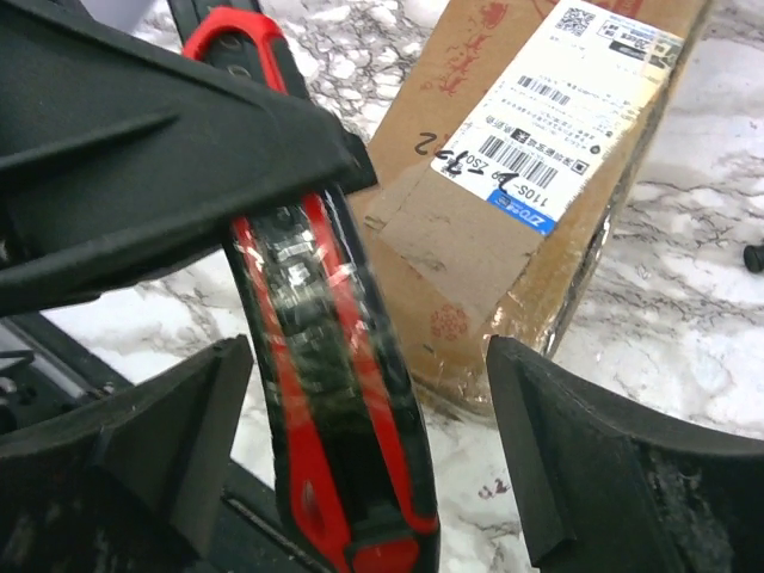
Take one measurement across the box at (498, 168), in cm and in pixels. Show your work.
Physical span ≈ 13.8 cm
Opposite edges: (386, 117), (612, 220)
Span in pixels = √((612 − 386)² + (220 − 117)²) = 248 px
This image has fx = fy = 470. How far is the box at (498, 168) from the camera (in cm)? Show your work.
Depth = focal length × physical span / span in pixels = 470 × 13.8 / 248 = 26.2 cm
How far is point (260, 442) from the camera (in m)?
0.380
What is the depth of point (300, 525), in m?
0.112
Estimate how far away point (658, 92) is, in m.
0.237
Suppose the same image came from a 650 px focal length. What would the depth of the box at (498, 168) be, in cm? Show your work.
Depth = focal length × physical span / span in pixels = 650 × 13.8 / 248 = 36.2 cm
